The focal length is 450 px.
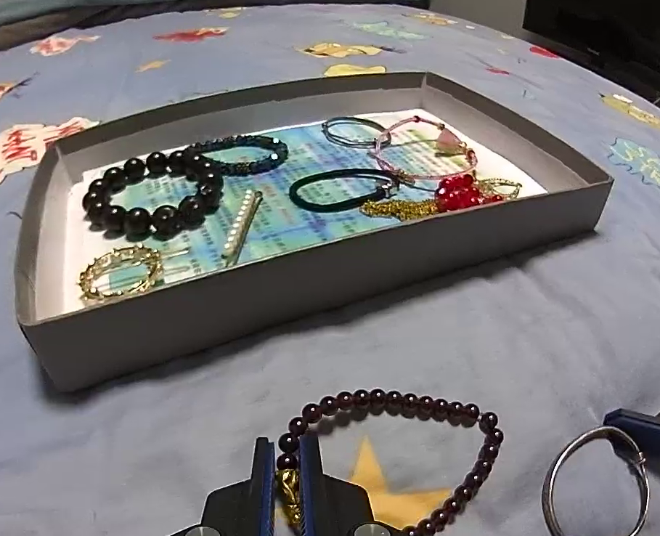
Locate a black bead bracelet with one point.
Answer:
(142, 187)

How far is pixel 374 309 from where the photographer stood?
174 mm

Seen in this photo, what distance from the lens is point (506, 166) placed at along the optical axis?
28.4 cm

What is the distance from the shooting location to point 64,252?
199 mm

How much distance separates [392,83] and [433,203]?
151mm

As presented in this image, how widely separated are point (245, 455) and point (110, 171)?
7.92 inches

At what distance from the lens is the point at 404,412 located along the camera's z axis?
13.8cm

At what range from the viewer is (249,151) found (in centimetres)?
28.6

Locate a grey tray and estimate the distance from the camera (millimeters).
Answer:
(289, 304), 160 millimeters

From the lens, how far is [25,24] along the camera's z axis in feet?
2.472

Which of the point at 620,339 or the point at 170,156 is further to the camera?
the point at 170,156

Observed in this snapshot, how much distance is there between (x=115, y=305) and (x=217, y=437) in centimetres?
5.2

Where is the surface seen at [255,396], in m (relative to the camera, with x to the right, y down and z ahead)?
(-0.024, 0.042, 0.140)

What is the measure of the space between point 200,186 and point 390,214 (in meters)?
0.101

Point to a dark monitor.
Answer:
[612, 15]

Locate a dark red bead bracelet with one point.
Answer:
[440,407]

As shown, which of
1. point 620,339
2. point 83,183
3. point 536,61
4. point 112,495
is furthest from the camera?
point 536,61

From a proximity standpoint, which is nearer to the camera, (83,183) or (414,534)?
(414,534)

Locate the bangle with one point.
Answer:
(554,470)

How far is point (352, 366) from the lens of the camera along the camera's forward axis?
15.2cm

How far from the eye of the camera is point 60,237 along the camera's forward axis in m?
0.205

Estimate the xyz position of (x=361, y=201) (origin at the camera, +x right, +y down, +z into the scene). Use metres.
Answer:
(0.017, -0.035, 0.235)
